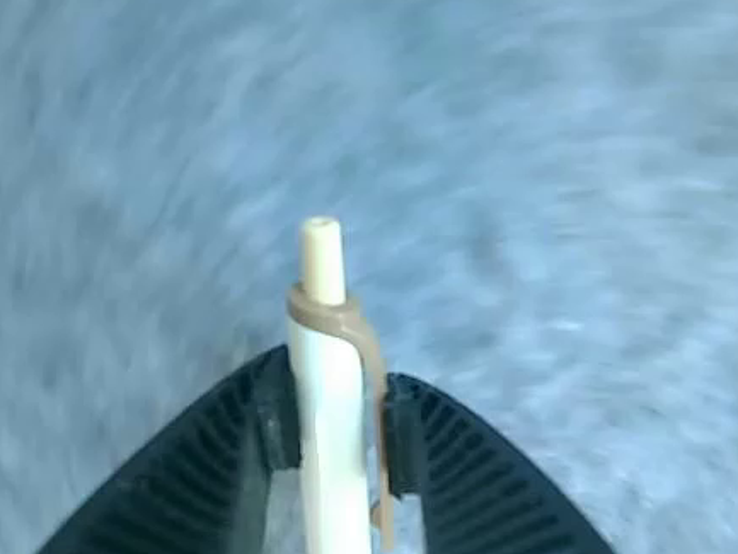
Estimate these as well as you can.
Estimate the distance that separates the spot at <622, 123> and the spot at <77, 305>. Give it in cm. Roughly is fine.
10 cm
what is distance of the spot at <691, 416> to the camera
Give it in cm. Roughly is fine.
15 cm
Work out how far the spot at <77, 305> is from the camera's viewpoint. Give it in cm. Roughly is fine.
14 cm
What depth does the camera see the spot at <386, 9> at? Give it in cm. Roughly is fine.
13 cm
